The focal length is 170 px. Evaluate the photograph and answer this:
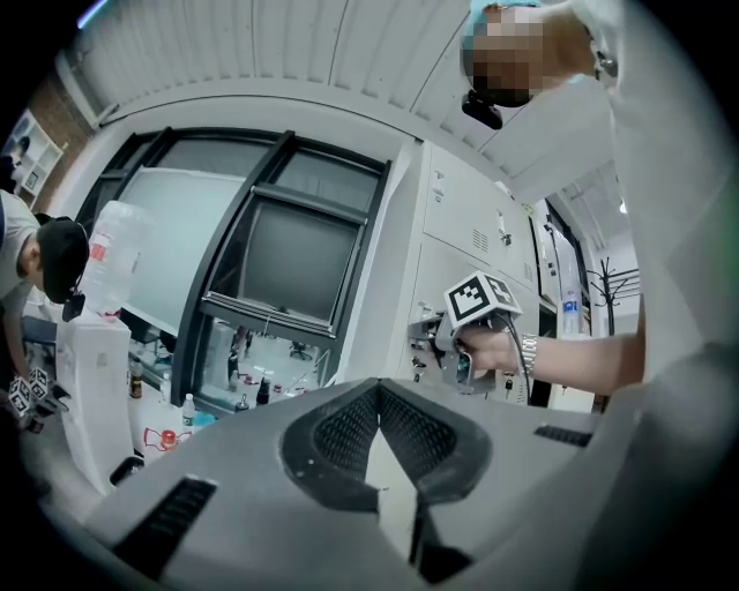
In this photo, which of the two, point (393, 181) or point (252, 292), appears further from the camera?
point (252, 292)

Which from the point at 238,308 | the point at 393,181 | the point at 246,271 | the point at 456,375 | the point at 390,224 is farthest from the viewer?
the point at 246,271

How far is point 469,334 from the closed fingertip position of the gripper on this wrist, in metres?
0.177

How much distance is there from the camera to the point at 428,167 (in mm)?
478

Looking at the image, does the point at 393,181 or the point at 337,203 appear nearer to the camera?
the point at 393,181

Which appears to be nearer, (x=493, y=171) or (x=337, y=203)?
(x=337, y=203)

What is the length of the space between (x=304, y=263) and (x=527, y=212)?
4.445 feet

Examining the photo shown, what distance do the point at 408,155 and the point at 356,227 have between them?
67.6 cm

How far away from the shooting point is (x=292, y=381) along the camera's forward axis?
1.098 m

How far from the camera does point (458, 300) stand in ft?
0.767

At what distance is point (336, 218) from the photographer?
3.834 ft

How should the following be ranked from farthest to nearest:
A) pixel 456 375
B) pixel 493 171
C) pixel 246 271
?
pixel 493 171 → pixel 246 271 → pixel 456 375

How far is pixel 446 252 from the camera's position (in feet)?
1.402

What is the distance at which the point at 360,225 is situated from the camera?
115.7 centimetres

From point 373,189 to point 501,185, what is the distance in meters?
1.085

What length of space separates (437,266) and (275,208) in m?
1.226

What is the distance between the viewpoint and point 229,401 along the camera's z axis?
0.908 meters

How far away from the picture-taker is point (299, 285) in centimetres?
116.5

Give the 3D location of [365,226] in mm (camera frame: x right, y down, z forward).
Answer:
(-49, -463, 1141)

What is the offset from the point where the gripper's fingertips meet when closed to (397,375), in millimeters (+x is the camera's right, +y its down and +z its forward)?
(43, 112, 224)

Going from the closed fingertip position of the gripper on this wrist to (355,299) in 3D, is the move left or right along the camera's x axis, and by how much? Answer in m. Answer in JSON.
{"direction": "left", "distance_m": 0.108}

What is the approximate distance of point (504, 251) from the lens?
1.671 ft

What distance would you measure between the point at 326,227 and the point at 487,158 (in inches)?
65.93

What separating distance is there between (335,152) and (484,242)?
59.92 inches

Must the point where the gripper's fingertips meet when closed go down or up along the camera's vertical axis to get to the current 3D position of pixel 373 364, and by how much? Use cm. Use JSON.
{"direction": "down", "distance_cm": 11.1}

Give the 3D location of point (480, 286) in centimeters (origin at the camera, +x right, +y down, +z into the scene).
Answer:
(14.6, -1.1, 21.4)

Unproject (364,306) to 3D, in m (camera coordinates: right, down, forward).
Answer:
(-0.033, 0.047, 0.684)
